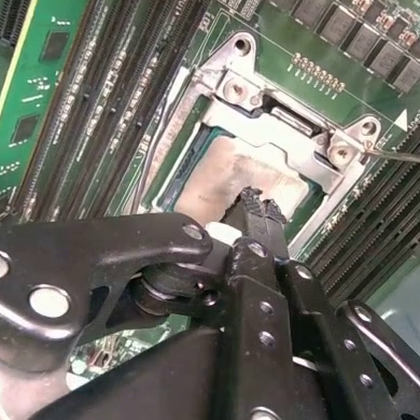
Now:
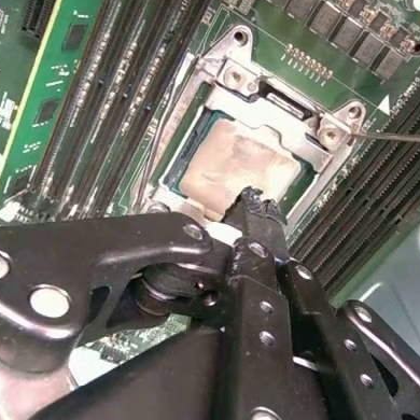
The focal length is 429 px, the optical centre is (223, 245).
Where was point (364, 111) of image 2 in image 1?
[379, 127]
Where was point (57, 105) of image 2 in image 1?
[37, 121]
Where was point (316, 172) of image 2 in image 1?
[325, 194]
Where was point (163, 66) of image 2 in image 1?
[155, 77]
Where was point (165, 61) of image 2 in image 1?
[158, 72]
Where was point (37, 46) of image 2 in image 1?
[10, 57]
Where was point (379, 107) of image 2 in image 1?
[396, 122]
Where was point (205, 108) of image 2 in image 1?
[202, 124]
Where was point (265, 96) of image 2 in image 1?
[269, 111]
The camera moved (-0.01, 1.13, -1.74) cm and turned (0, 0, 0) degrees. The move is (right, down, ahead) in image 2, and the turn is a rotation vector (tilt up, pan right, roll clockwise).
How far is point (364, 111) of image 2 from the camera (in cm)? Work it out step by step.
In image 1: (379, 127)
Lens distortion: small
Corrected for the turn = (379, 127) rotated by (0, 0, 0) degrees = (379, 127)
Disparity in y = 127 - 111 = 16 px
Pixels from centre = 127 - 245 = -118 px
Depth = (focal length · move down - pixels from centre · move ahead) / disparity = (429 · 1.13 - (-118) · (-1.74)) / 16 = (484.77 - 205.32) / 16 = 279.45 / 16 = 17.5 cm
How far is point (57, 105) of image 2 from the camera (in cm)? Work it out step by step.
In image 1: (37, 121)
Lens distortion: small
Corrected for the turn = (37, 121) rotated by (0, 0, 0) degrees = (37, 121)
Disparity in x = 37 - 57 = -20 px
Pixels from centre = 37 - 223 = -186 px
Depth = (focal length · move right - pixels from centre · move ahead) / disparity = (429 · (-0.01) - (-186) · (-1.74)) / (-20) = (-4.29 - 323.64) / (-20) = -327.93 / (-20) = 16.4 cm
